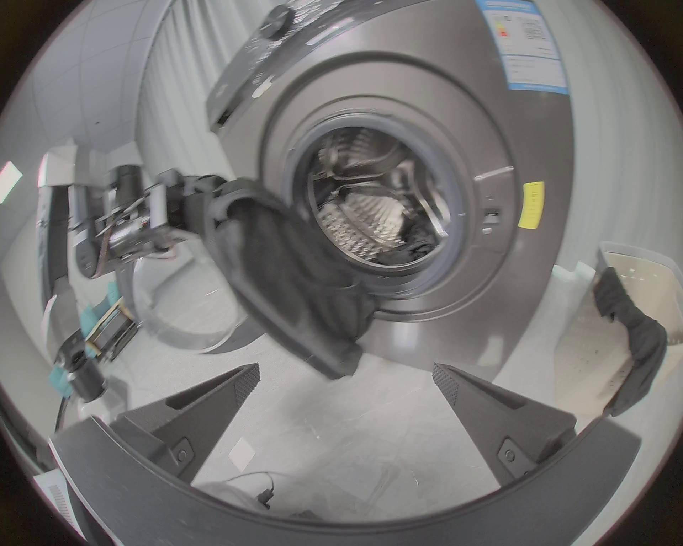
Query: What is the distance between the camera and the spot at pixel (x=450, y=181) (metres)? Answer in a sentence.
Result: The spot at pixel (x=450, y=181) sits 0.183 m from the camera.
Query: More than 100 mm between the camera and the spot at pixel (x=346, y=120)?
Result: Yes.
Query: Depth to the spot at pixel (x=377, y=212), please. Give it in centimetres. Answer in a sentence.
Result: The depth of the spot at pixel (x=377, y=212) is 62.9 cm.
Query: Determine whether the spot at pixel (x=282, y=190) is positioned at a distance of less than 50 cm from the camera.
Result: Yes.
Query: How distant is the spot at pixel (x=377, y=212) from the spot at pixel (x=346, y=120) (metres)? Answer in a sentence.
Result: A string stretched from the spot at pixel (x=346, y=120) to the spot at pixel (x=377, y=212) would measure 0.449 m.
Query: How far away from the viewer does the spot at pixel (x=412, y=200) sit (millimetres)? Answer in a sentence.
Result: In camera coordinates, the spot at pixel (x=412, y=200) has a depth of 492 mm.
